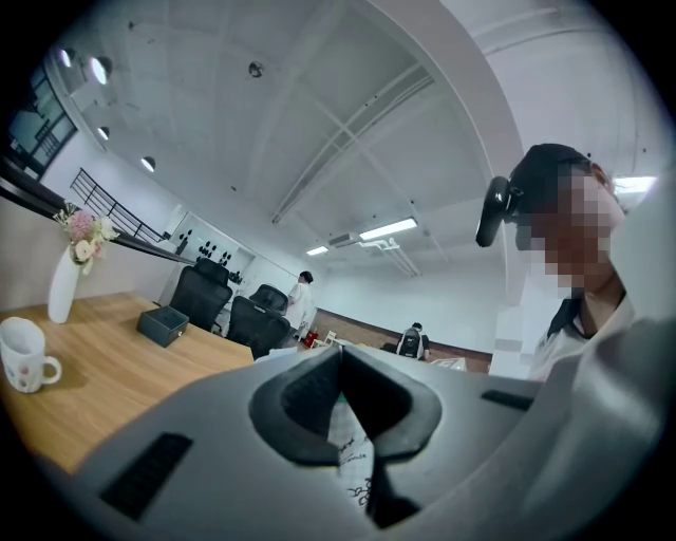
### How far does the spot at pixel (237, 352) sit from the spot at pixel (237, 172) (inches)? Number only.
187.6

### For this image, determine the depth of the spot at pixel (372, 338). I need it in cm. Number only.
351.7

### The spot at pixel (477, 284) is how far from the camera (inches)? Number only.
88.6

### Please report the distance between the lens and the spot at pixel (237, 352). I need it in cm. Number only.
71.8

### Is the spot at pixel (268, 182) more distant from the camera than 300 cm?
Yes

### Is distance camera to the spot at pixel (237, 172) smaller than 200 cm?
No

